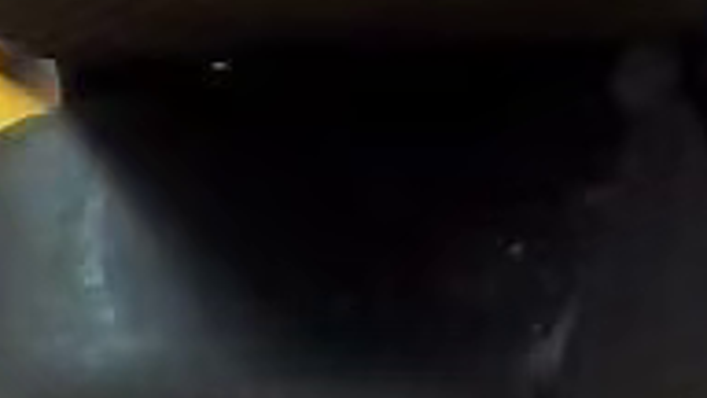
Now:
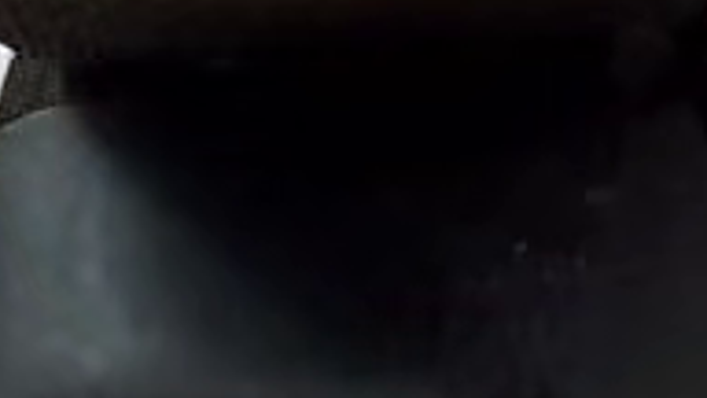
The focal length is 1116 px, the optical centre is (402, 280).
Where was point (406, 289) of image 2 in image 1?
moved
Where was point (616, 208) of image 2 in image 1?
on the gripper
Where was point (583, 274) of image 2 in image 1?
on the gripper
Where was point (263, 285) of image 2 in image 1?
moved
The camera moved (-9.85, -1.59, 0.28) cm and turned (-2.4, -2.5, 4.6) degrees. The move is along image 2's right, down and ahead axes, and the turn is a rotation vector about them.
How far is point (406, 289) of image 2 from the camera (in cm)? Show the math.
In image 1: it moved, so can't triangulate
Depth by eye ≈ 7.7 cm
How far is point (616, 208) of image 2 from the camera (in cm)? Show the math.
In image 1: it moves with the camera, so can't triangulate
Depth by eye ≈ 7.1 cm
